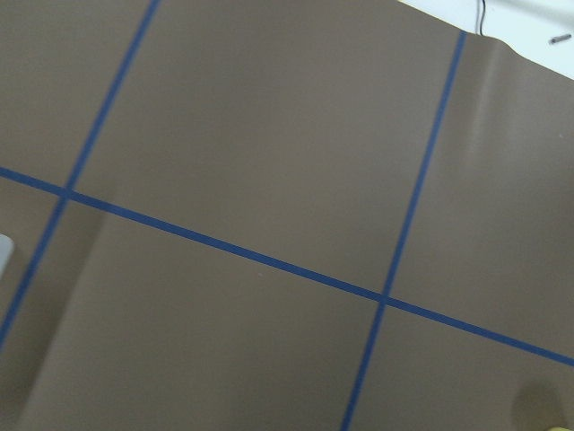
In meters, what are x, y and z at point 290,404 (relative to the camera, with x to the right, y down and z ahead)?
(0.003, 0.219, 0.489)

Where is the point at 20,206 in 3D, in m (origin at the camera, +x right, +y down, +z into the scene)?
(-0.293, -0.012, 0.457)

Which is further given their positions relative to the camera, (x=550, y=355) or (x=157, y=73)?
(x=550, y=355)

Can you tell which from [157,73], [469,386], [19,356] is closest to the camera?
[19,356]

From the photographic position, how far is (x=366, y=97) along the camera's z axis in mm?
549

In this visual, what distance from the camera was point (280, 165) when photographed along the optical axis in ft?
1.70

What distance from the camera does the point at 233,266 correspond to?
0.49 meters

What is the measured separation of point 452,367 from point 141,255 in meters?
0.41

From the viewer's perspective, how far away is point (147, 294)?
0.47 m

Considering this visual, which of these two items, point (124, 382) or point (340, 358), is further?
point (340, 358)

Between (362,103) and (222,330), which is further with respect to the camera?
(362,103)

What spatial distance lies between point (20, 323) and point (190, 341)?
181 mm

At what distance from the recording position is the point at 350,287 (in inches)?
20.41

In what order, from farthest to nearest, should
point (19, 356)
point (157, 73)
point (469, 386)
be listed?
1. point (469, 386)
2. point (157, 73)
3. point (19, 356)

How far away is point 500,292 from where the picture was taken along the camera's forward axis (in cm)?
55.7

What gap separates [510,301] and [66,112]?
604mm

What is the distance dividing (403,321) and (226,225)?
25.2 centimetres

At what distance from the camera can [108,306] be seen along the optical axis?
464 mm

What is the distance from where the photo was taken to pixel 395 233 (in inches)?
21.14

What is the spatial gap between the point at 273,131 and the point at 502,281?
36.4 centimetres

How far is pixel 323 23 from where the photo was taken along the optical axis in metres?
0.55

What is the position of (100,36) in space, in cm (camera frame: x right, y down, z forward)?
(-22.0, -21.4, 49.2)

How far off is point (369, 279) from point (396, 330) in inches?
2.85
